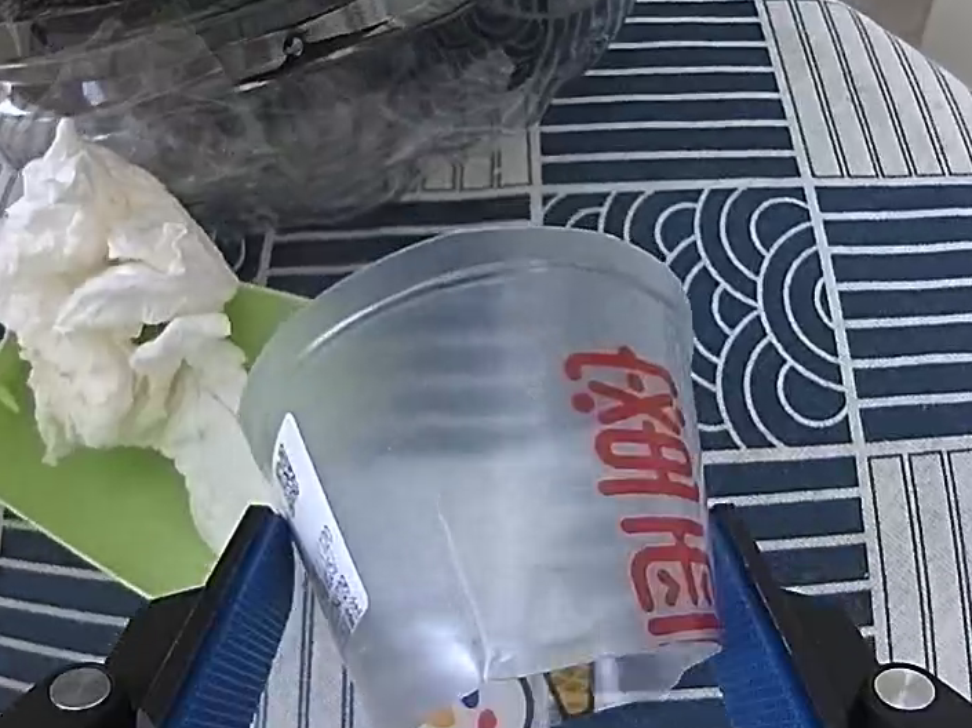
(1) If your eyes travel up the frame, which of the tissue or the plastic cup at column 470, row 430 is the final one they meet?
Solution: The tissue.
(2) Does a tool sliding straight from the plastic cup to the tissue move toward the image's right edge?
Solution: No.
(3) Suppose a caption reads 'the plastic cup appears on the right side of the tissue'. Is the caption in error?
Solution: No.
